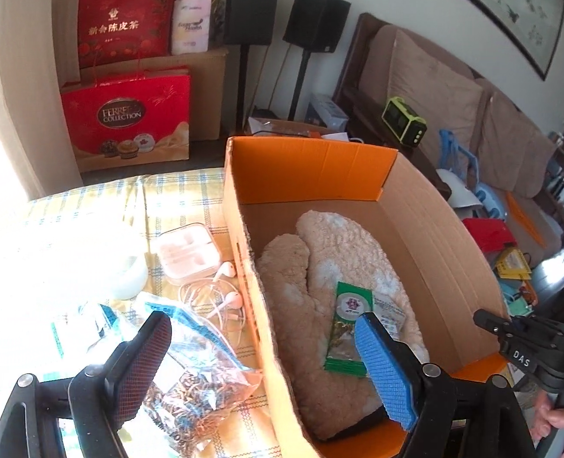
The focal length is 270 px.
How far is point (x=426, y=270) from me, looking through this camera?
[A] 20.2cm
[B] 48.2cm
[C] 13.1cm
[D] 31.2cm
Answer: D
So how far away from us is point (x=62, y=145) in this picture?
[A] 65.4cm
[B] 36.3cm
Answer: B
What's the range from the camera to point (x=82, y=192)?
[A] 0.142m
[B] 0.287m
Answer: B
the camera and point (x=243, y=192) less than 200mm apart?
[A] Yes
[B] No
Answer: B
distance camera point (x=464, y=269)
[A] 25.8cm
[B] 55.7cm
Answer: A
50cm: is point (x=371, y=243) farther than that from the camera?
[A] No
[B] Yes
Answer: A
